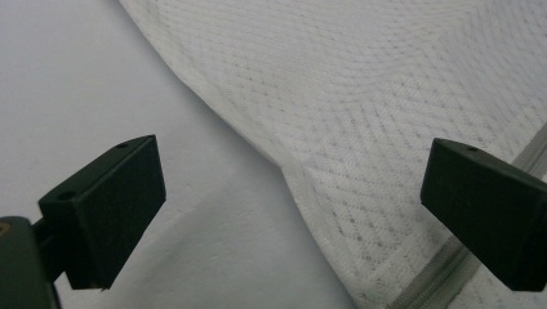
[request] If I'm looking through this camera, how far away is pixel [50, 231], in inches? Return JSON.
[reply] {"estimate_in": 2.3}
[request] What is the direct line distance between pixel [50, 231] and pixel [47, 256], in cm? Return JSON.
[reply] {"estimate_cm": 0.5}
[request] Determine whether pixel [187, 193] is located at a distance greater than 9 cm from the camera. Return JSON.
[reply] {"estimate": true}
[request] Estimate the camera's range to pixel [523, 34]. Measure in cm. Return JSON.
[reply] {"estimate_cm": 15.6}
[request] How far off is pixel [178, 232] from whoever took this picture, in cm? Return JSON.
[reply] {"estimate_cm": 11.6}
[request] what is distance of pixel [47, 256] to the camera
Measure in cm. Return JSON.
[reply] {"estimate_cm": 5.7}
